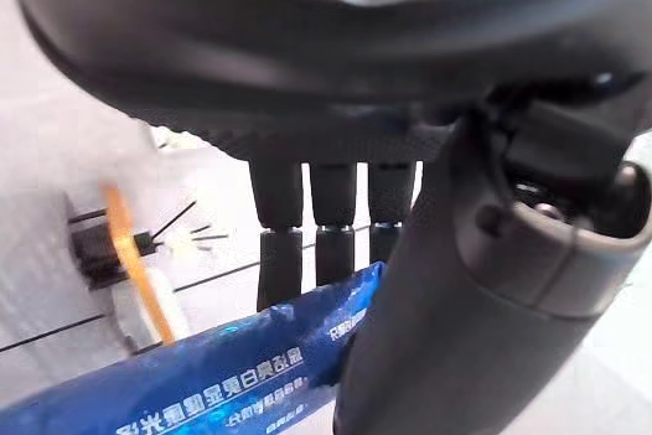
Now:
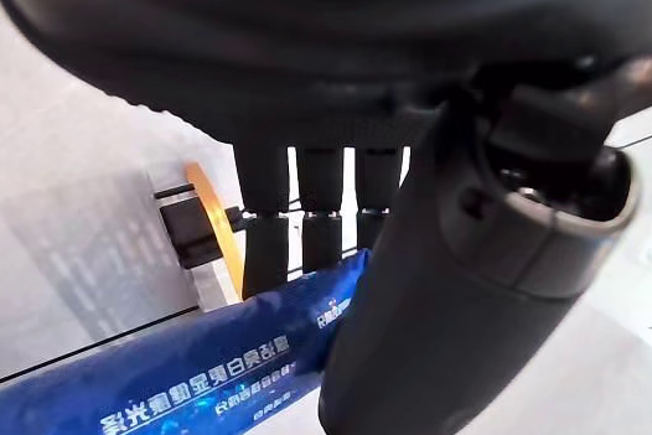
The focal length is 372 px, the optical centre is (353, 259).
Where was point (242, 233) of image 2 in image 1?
moved
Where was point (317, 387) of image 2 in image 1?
on the gripper
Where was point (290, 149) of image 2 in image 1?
on the gripper
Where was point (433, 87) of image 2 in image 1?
on the gripper
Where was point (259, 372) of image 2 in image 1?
on the gripper
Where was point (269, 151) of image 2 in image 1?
on the gripper
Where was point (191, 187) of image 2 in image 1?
moved
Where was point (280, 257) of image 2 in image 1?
on the gripper
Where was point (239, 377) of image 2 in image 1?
on the gripper
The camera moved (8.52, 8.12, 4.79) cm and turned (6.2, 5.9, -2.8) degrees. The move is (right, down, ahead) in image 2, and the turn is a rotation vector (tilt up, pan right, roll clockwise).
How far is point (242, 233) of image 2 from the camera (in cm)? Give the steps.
Same point in image 1: it moved, so can't triangulate
Estimated depth ≈ 5.3 cm
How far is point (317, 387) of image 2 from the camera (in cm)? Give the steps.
Same point in image 1: it moves with the camera, so can't triangulate
Estimated depth ≈ 7.5 cm
